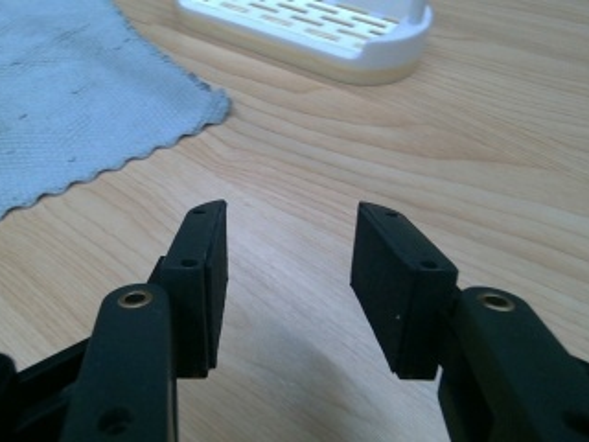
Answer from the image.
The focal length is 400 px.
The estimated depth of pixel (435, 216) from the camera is 164 millimeters.
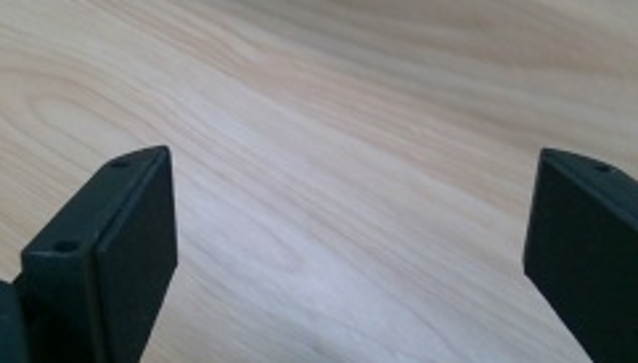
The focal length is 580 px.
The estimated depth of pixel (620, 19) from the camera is 226 millimeters.
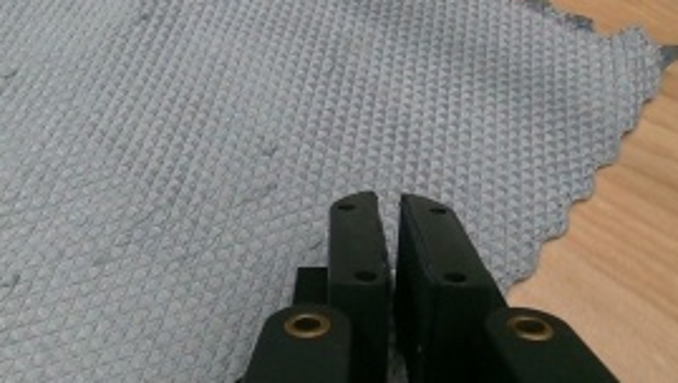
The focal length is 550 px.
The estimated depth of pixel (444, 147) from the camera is 131 millimeters.
